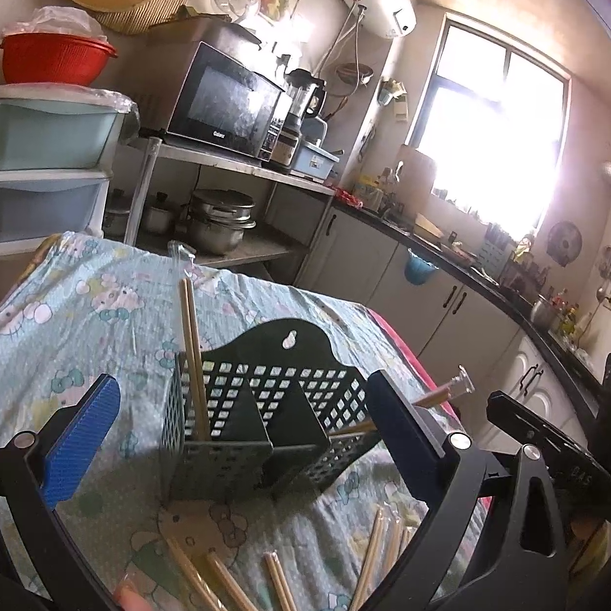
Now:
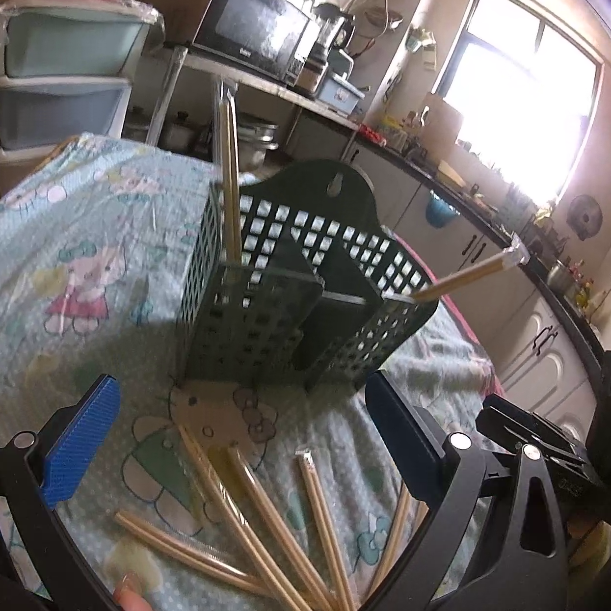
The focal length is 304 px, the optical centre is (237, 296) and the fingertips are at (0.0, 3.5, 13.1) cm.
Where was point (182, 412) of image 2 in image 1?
[168, 527]
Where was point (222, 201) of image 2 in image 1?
[186, 368]
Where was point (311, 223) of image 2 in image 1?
[269, 372]
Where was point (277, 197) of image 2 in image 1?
[236, 358]
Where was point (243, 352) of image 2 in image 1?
[214, 484]
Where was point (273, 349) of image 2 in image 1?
[239, 480]
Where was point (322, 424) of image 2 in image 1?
[287, 527]
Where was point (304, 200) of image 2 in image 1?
[260, 358]
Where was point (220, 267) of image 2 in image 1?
[186, 445]
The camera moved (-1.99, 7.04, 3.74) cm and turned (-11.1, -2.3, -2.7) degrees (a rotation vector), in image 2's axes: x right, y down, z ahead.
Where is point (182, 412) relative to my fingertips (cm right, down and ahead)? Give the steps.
Same point in image 1: (168, 527)
Lens distortion: too large to triangulate
Depth: about 18.8 cm
Right of the camera: about -3.6 cm
Down from the camera: about 7.6 cm
Offset = (right, down, depth) - fingertips = (-3.6, 7.6, 18.8) - (0.0, 3.5, 13.1) = (-3.6, 4.1, 5.7) cm
If I closed now, would that point be between the fingertips? no
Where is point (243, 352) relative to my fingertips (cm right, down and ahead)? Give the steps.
Same point in image 1: (214, 484)
Lens distortion: too large to triangulate
Depth: about 19.7 cm
Right of the camera = (x - centre x) * depth / focal length = (243 - 237) * 19.7 / 304 = 0.4 cm
Down from the camera = (y - centre y) * depth / focal length = (352 - 296) * 19.7 / 304 = 3.6 cm
Offset = (right, down, depth) - fingertips = (0.4, 3.6, 19.7) - (0.0, 3.5, 13.1) = (0.4, 0.1, 6.6) cm
If I closed now, would that point be between the fingertips? no
